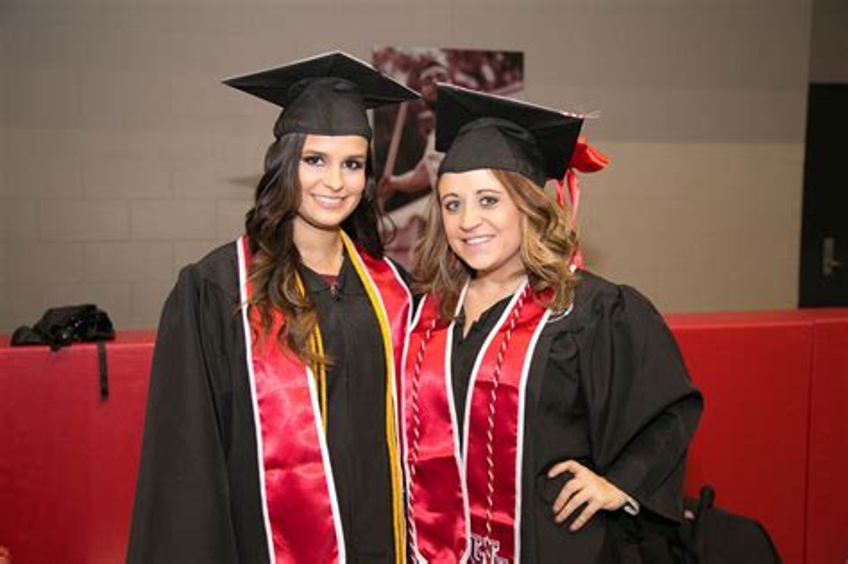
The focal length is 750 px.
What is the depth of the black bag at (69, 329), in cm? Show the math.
Edges: (10, 339), (112, 323)
True size ≈ 29.3 cm
Size in the image = sqrt((112 - 10)^2 + (339 - 323)^2) = 103 px
Depth = focal length * true size / size in the image = 750 * 29.3 / 103 = 213.3 cm
